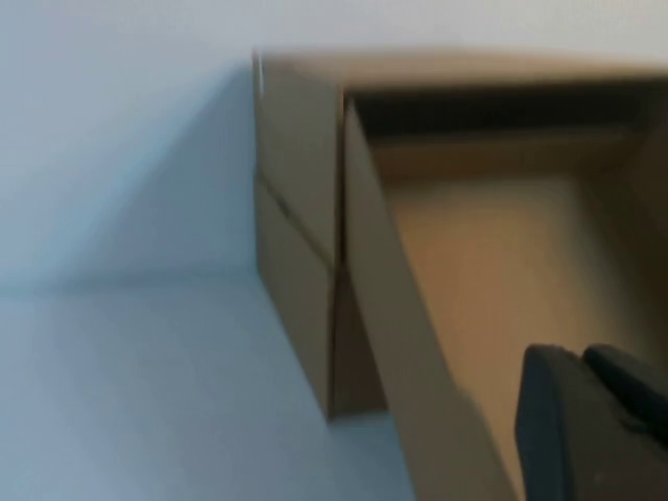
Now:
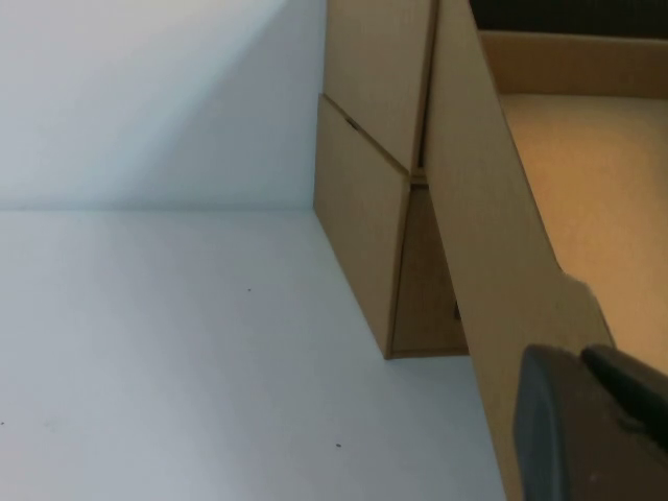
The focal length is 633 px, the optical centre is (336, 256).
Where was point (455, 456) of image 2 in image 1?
out of view
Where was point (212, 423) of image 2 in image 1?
out of view
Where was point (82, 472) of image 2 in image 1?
out of view
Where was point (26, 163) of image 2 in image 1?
out of view
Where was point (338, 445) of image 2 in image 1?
out of view
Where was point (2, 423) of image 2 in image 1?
out of view
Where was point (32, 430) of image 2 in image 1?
out of view
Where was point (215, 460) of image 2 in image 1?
out of view
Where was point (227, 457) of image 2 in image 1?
out of view
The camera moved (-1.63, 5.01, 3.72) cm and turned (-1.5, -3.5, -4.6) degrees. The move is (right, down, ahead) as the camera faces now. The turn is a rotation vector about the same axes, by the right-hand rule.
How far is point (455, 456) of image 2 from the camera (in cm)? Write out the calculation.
Same point in image 1: out of view, so can't triangulate
Depth ≈ 35.4 cm
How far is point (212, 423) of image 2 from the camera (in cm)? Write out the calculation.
Same point in image 1: out of view, so can't triangulate
Depth ≈ 36.5 cm
